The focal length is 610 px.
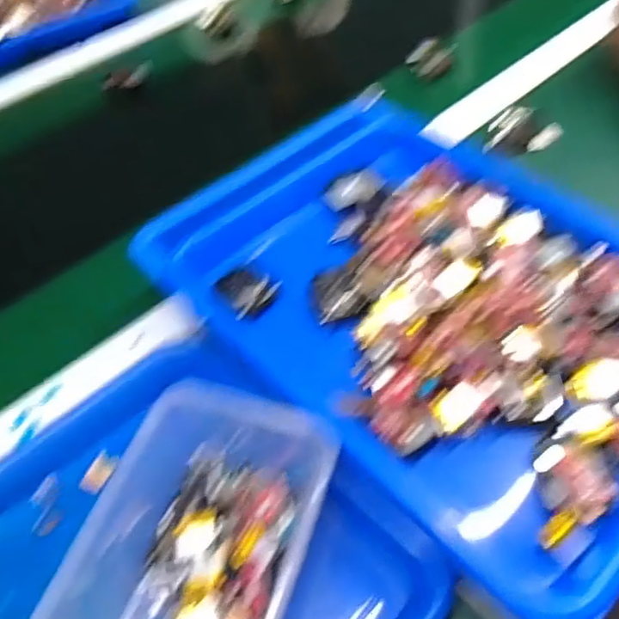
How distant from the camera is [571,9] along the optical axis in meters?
0.946

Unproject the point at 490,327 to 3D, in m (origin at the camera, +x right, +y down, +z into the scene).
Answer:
(0.108, 0.011, 0.366)

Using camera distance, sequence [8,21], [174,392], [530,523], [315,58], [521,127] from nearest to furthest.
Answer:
[530,523] → [174,392] → [521,127] → [8,21] → [315,58]

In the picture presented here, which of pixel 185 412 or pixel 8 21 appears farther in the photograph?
pixel 8 21

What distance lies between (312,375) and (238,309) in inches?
2.82

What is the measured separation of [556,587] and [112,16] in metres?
0.803

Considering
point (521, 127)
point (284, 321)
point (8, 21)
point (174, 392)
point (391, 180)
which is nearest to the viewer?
point (174, 392)

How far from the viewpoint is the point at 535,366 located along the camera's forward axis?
35.4 centimetres

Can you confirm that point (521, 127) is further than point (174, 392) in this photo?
Yes

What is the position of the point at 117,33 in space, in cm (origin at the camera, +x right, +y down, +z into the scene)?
(-24.0, -34.5, 76.7)

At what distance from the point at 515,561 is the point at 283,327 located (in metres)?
0.196

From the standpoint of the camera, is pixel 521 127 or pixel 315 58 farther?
pixel 315 58

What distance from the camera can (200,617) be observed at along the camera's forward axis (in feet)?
1.084

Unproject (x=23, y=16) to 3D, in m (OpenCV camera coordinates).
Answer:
(-0.356, -0.365, 0.765)

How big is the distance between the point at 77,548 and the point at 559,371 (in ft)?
0.937

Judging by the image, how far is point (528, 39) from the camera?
1.032m

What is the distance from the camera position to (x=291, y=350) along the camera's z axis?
0.398 meters

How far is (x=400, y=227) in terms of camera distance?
1.369ft

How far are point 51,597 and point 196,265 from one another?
0.219 m

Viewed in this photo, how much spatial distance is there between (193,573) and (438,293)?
0.735ft

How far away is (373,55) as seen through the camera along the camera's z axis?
69.28 inches

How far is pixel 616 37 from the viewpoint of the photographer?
1.997 feet

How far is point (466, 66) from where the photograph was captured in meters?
1.069
